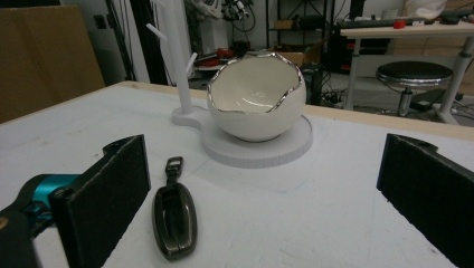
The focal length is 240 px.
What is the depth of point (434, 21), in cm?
122.5
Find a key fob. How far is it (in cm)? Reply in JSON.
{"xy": [174, 214], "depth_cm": 23.4}
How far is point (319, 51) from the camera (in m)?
2.686
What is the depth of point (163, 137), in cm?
39.4
